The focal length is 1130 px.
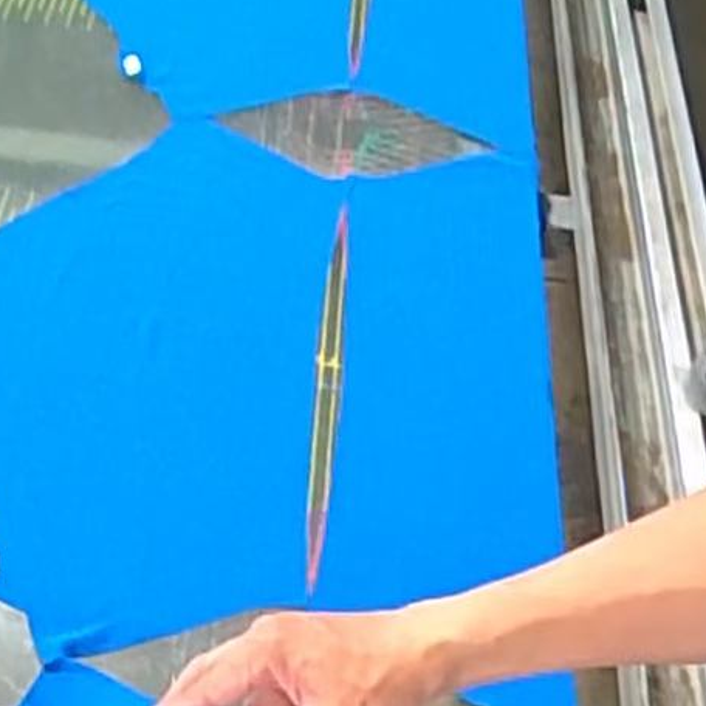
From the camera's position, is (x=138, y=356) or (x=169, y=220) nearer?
(x=138, y=356)

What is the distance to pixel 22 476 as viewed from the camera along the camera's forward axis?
711 mm

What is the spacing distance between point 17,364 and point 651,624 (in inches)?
17.78

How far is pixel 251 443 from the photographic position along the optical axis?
77.4 cm

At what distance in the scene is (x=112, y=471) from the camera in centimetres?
72.9

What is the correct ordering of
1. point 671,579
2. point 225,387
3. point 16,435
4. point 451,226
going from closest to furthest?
point 671,579 → point 16,435 → point 225,387 → point 451,226

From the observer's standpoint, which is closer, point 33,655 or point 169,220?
point 33,655

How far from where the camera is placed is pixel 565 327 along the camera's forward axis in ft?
5.878

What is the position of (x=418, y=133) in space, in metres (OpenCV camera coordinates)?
(0.053, -0.183, 0.965)

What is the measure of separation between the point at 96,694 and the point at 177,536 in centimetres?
12.1

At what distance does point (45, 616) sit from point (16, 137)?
468 mm

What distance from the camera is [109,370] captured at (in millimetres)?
778

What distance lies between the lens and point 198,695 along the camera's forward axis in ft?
1.904

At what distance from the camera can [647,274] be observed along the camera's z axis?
866 millimetres

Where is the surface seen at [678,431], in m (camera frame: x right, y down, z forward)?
(0.216, 0.053, 0.792)

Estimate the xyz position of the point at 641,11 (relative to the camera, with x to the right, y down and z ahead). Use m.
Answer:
(0.265, -0.318, 1.106)

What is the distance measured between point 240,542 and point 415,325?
0.250m

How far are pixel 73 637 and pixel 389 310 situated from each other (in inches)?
14.19

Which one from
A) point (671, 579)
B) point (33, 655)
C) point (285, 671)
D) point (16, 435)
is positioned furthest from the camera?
point (16, 435)

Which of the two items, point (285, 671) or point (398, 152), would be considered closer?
point (285, 671)

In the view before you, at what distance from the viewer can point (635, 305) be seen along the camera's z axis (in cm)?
87.1

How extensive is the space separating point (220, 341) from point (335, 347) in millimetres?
85

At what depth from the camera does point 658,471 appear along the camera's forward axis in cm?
78.2
